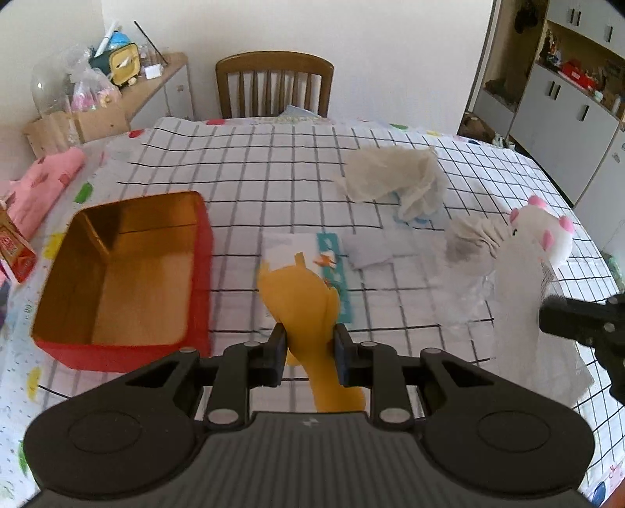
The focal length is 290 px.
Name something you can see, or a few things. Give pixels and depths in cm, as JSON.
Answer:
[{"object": "checked table", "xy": [274, 164], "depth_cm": 44.3}, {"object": "yellow duck", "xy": [301, 297], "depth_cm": 15.0}, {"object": "open red tin", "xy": [117, 270], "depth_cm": 31.0}]

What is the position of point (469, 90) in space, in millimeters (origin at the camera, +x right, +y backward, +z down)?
(778, -1086, -829)

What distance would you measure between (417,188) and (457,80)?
115.7cm

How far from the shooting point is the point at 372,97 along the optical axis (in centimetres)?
113.3

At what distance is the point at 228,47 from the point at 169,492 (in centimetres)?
125.8

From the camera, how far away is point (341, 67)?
1014 mm

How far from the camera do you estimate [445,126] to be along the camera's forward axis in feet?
4.139

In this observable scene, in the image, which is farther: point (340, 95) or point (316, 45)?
point (340, 95)

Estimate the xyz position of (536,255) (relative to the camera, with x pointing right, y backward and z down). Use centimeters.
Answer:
(14.4, -14.4, -0.3)

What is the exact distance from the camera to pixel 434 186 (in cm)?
34.6

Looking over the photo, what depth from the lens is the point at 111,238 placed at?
1.071ft

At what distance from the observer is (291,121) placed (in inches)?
21.32

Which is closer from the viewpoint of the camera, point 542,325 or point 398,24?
point 542,325

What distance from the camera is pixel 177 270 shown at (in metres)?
0.312

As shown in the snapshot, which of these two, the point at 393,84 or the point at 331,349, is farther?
the point at 393,84

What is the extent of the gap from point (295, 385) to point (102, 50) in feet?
3.720

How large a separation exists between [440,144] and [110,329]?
2.116 feet

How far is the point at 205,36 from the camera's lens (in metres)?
0.833
